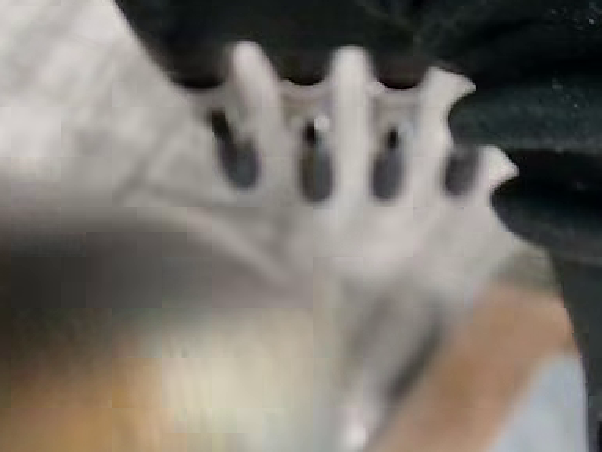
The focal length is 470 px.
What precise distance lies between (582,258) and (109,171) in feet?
1.663

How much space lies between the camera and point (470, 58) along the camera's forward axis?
76 millimetres

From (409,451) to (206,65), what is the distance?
54.3 cm

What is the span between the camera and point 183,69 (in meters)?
0.127

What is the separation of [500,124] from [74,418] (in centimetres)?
9.6

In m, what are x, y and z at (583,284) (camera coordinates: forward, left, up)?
(0.078, -0.048, -0.010)

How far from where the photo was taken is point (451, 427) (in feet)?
1.685

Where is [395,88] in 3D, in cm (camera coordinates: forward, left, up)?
(14.3, -2.8, 3.9)

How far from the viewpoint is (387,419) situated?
58.1 cm

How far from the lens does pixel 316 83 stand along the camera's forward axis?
0.136 metres

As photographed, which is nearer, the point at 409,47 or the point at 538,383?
the point at 409,47

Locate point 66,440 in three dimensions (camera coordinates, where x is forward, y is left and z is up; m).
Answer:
(0.092, 0.046, -0.042)

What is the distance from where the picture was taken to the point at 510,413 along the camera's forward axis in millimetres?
461

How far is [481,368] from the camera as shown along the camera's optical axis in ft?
1.783

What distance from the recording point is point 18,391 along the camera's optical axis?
0.307ft

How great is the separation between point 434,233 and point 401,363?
0.170 m

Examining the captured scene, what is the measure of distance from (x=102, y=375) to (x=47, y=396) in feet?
0.040

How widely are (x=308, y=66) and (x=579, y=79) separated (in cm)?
7.4

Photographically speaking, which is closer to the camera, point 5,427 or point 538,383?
point 5,427

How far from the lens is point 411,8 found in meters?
0.078
